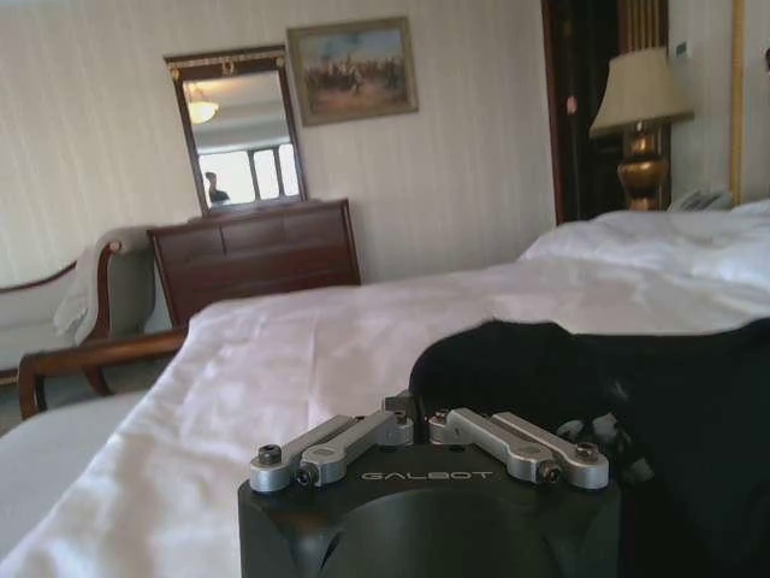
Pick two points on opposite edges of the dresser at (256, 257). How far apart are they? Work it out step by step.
True size ≈ 112.7 cm
Edges: (161, 278), (353, 236)
Size in the image = √((353 − 161)² + (278 − 236)²) = 197 px
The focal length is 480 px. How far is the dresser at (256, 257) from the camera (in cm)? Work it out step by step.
Distance = focal length × true size / size in the image = 480 × 112.7 / 197 = 274.6 cm
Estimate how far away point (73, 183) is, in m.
2.971
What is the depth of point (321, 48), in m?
3.050
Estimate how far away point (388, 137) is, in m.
3.234
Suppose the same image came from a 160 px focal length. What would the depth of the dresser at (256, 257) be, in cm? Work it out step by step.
Distance = focal length × true size / size in the image = 160 × 112.7 / 197 = 91.5 cm
